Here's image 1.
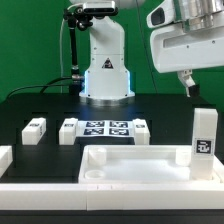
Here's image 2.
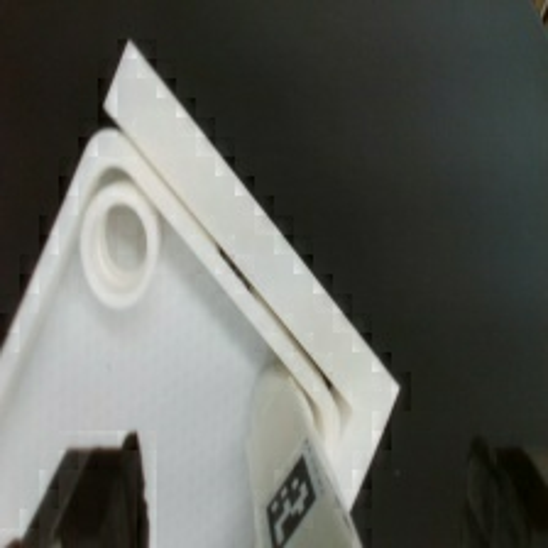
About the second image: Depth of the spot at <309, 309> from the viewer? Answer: 20.3 centimeters
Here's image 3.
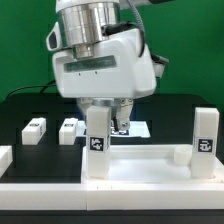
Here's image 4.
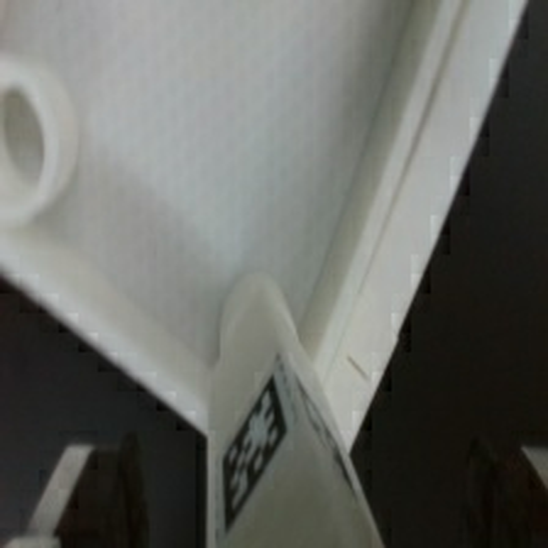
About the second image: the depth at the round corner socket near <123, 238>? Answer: 20.3 centimeters
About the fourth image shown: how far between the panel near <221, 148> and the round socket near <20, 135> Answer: 7.9 centimeters
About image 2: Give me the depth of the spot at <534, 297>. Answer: 26.1 centimeters
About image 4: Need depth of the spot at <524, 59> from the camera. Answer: 18.9 centimeters
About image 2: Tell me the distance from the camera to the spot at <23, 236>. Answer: 19.7 centimeters
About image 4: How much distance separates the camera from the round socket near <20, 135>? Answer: 15.4 centimeters
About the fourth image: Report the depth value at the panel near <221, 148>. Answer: 17.0 centimeters
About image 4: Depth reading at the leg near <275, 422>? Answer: 10.0 centimeters
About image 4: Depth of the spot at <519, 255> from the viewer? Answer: 20.5 centimeters
